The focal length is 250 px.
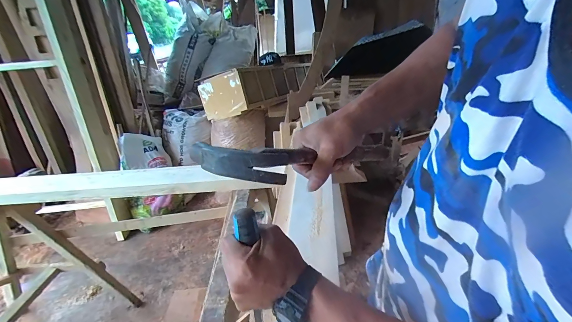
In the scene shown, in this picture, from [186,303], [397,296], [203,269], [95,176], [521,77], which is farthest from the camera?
[203,269]

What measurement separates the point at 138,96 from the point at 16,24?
85.0 centimetres

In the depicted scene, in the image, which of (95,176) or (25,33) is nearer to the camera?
(95,176)

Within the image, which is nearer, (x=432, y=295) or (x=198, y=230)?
(x=432, y=295)

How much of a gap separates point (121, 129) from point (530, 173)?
2.311m

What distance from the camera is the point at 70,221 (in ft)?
6.757

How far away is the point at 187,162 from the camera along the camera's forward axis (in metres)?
1.958

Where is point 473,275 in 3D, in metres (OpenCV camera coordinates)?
(0.160, 0.097, 0.218)

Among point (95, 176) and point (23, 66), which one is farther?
point (23, 66)

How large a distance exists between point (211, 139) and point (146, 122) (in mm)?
573

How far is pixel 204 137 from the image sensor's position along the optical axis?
2002 mm

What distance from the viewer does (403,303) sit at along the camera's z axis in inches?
12.18

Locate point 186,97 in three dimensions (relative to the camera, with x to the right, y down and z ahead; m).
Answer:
(-0.871, -0.558, 2.241)

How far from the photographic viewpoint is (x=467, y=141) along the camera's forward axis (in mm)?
218

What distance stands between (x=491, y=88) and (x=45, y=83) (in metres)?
2.425

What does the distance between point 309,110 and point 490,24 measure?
4.317ft

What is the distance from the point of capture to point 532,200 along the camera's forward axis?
0.150m

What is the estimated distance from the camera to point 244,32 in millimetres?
2164

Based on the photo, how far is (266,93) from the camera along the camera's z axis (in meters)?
1.613

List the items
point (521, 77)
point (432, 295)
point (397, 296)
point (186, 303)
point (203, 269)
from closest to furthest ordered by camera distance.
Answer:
point (521, 77), point (432, 295), point (397, 296), point (186, 303), point (203, 269)

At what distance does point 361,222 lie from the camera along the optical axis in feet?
5.328

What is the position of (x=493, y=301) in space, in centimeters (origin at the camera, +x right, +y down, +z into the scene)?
(17.7, 12.0, 21.7)

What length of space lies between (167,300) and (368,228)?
4.085 feet
